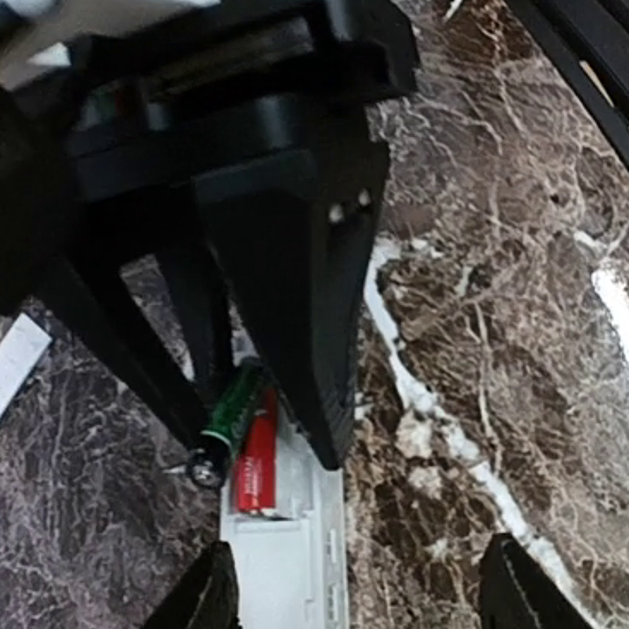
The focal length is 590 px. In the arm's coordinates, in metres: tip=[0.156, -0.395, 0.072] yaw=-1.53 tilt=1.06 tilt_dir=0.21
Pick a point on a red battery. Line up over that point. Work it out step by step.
Red battery: at (256, 496)
Spot straight below the gripper: (429, 581)
Gap right in the image: about -0.041 m
Gap up in the image: about 0.023 m
Image right, in the arm's axes = (cos(yaw), sin(yaw)) = (cos(-1.53), sin(-1.53)) = (0.041, -0.999)
Image up, in the arm's axes = (-sin(yaw), cos(yaw)) = (0.999, 0.041)
Move = gap right * image right + gap up * image up = -0.041 * (0.041, -0.999) + 0.023 * (0.999, 0.041) = (0.021, 0.042) m
New position = tip + move = (0.156, -0.395) + (0.021, 0.042) = (0.177, -0.353) m
Distance to move = sqrt(0.021^2 + 0.042^2) = 0.047 m
Already lined up (within 0.02 m)? 0.047 >= 0.02, so no
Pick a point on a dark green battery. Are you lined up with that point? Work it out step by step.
Dark green battery: at (218, 444)
Spot straight below the gripper: (429, 581)
Gap right in the image: about -0.039 m
Gap up in the image: about 0.031 m
Image right, in the arm's axes = (cos(yaw), sin(yaw)) = (cos(-1.53), sin(-1.53)) = (0.041, -0.999)
Image up, in the arm's axes = (-sin(yaw), cos(yaw)) = (0.999, 0.041)
Move = gap right * image right + gap up * image up = -0.039 * (0.041, -0.999) + 0.031 * (0.999, 0.041) = (0.029, 0.040) m
New position = tip + move = (0.156, -0.395) + (0.029, 0.040) = (0.185, -0.355) m
Distance to move = sqrt(0.029^2 + 0.040^2) = 0.049 m
Lined up (within 0.02 m)? 0.049 >= 0.02, so no
